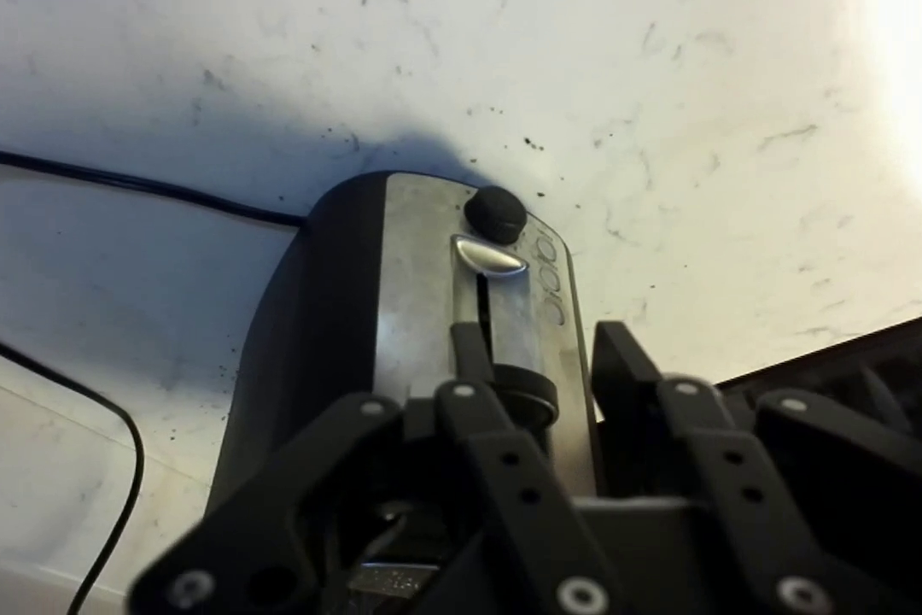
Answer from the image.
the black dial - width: 28 mm
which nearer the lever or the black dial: the lever
